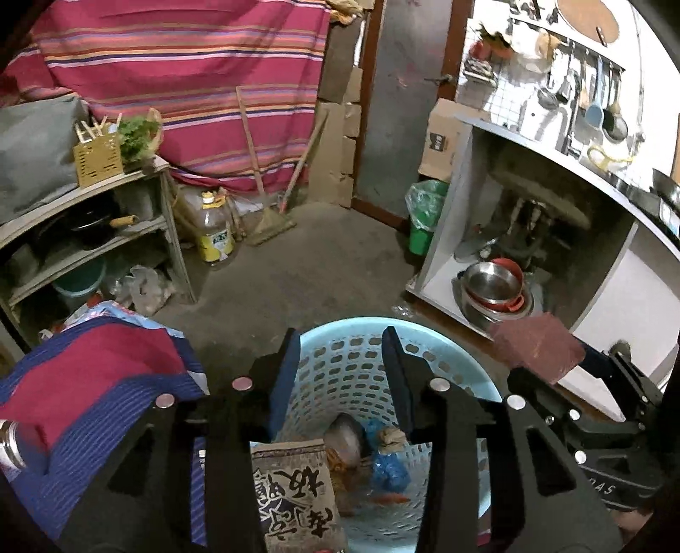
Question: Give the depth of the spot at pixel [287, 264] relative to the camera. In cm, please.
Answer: 120.1 cm

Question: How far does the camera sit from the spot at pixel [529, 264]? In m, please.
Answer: 0.963 m

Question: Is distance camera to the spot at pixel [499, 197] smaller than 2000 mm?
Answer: yep

